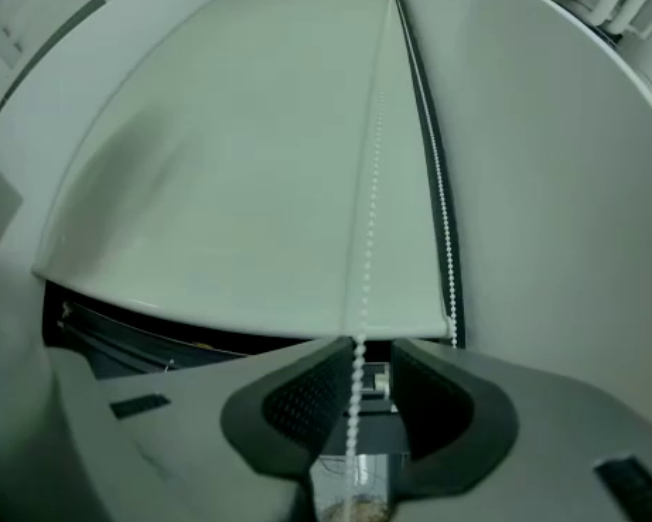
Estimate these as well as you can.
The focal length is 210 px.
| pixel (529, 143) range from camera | 12.3cm |
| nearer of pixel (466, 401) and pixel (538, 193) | pixel (466, 401) |
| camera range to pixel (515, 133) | 13.7cm |
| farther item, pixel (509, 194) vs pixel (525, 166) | pixel (509, 194) |
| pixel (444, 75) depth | 24.7cm |
